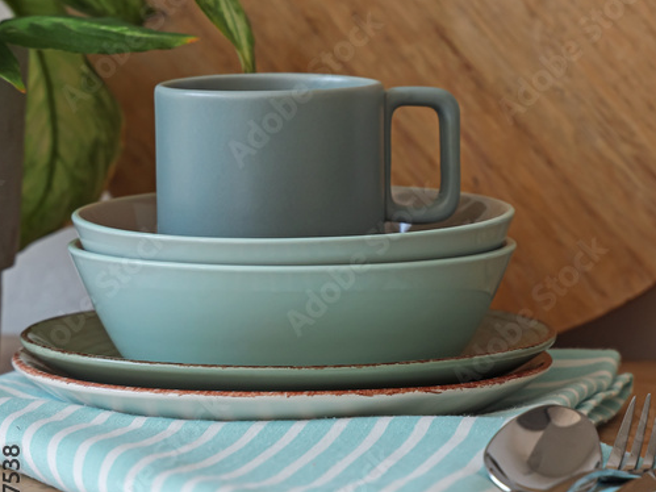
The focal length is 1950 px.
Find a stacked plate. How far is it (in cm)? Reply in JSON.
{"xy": [287, 320], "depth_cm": 71.8}
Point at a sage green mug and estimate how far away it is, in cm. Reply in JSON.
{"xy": [289, 155], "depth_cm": 74.2}
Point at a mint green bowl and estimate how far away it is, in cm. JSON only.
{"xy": [291, 307], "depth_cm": 71.6}
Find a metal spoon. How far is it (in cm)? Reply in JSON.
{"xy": [522, 476], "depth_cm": 66.1}
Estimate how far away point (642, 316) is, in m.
0.953
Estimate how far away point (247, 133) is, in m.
0.740
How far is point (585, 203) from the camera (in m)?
0.923
